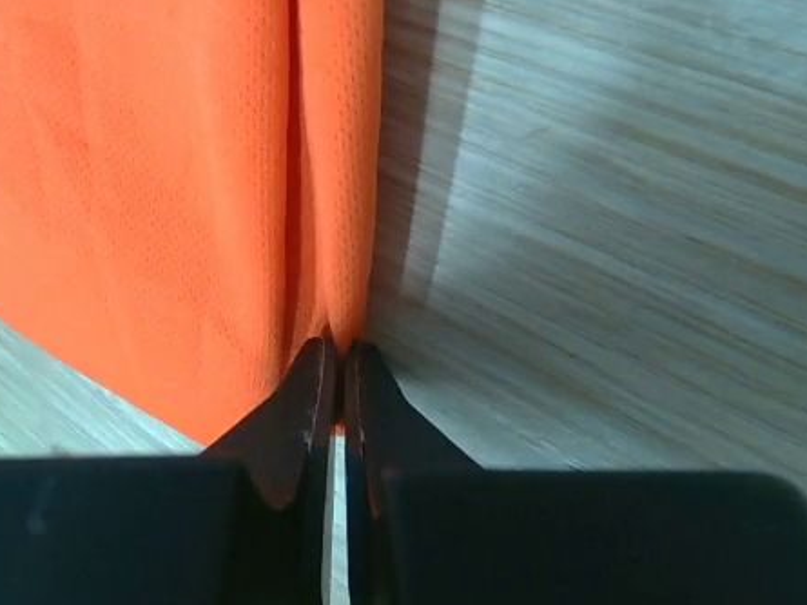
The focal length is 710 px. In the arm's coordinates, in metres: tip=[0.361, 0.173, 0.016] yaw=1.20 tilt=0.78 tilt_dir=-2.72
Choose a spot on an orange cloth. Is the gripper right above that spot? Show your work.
Orange cloth: at (75, 66)
Going straight down, the gripper lands at: (356, 349)
Error right in the picture: about -0.073 m
Error up in the picture: about 0.056 m
Picture right, in the arm's axes = (cos(yaw), sin(yaw)) = (cos(1.20), sin(1.20)) = (0.362, 0.932)
Picture up, in the arm's axes = (-sin(yaw), cos(yaw)) = (-0.932, 0.362)
Move = error right * picture right + error up * picture up = -0.073 * (0.362, 0.932) + 0.056 * (-0.932, 0.362) = (-0.079, -0.048) m
New position = tip + move = (0.361, 0.173) + (-0.079, -0.048) = (0.282, 0.125) m
Length of the move = sqrt((-0.079)^2 + (-0.048)^2) = 0.092 m
Lined up (within 0.02 m)? 0.092 >= 0.02, so no
